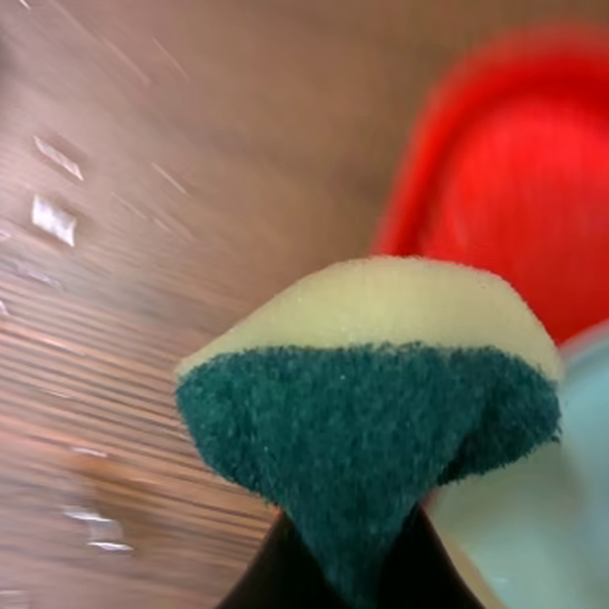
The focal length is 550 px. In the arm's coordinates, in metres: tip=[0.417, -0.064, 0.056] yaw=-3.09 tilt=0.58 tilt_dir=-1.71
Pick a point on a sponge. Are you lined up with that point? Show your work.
Sponge: at (373, 398)
Where the gripper would land: (351, 500)
Offset right in the image ≈ -0.002 m
Offset up in the image ≈ 0.019 m
Image right, in the arm's axes = (cos(yaw), sin(yaw)) = (cos(-3.09), sin(-3.09)) = (-0.999, -0.052)
Image up, in the arm's axes = (-sin(yaw), cos(yaw)) = (0.052, -0.999)
Move = offset right × image right + offset up × image up = -0.002 × (-0.999, -0.052) + 0.019 × (0.052, -0.999) = (0.003, -0.019) m
Target = tip + move = (0.417, -0.064) + (0.003, -0.019) = (0.420, -0.083) m
Length of the move = √(0.003² + (-0.019)²) = 0.019 m
Lined up (within 0.02 m)? 0.019 < 0.02, so yes
